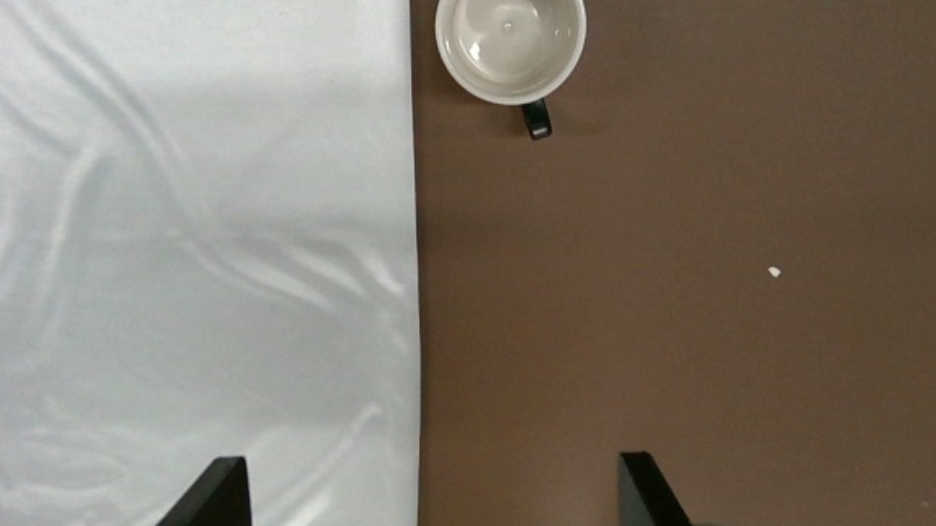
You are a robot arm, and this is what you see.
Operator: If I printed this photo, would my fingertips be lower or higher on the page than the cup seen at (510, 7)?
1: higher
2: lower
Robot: 2
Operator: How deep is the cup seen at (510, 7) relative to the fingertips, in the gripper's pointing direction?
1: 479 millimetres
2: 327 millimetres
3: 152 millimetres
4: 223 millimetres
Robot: 2
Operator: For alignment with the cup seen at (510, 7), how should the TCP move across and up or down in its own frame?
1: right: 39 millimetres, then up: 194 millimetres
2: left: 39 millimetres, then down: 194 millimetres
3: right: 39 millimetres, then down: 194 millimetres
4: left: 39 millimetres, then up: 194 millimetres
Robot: 1
